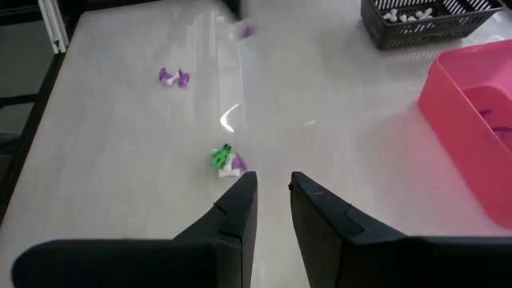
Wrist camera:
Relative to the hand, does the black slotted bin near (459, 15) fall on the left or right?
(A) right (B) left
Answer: (A) right
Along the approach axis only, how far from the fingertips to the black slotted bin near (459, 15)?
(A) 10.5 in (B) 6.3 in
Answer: (A) 10.5 in
